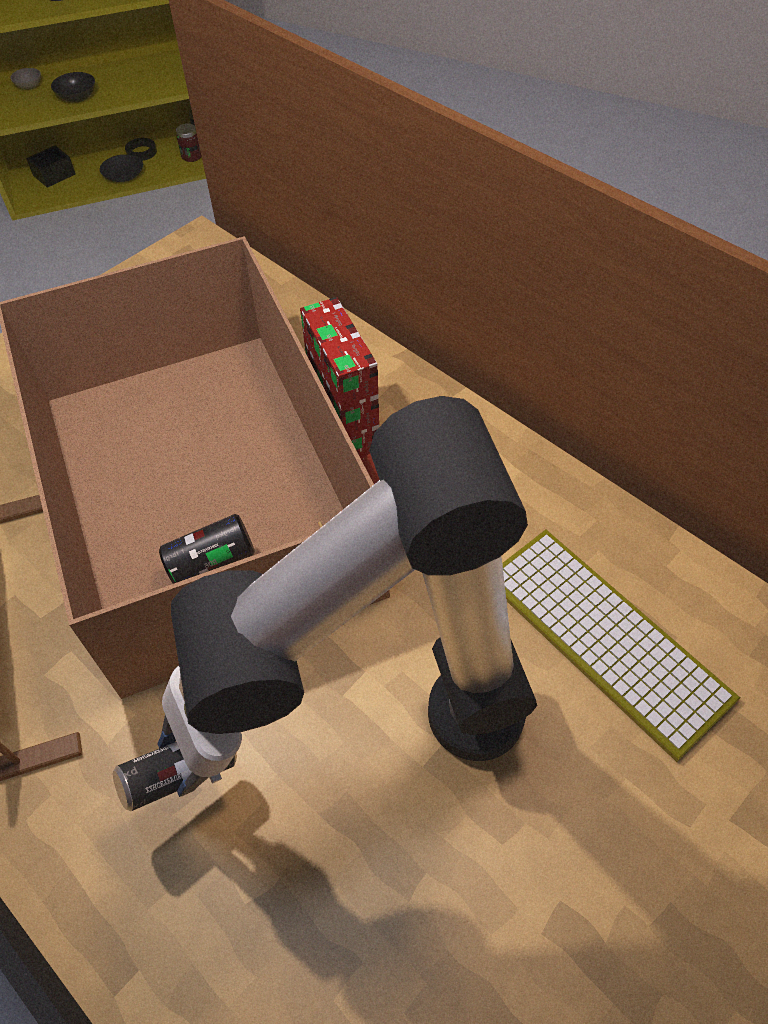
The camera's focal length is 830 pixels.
Measured in 3D, the distance from the can at pixel x=206, y=549 to the surface at x=279, y=259 is 0.80 m.
Between the surface at x=113, y=213 and the keyboard at pixel x=615, y=645, the lens is nearest to the keyboard at pixel x=615, y=645.
The actual distance between the box at pixel x=343, y=369 and the keyboard at pixel x=615, y=645 is close to 0.54 m.
Measured from the camera, the surface at x=637, y=787 is 1.06 m away.
Measured point to point, the surface at x=637, y=787 and the surface at x=289, y=403 are 0.82 m apart.
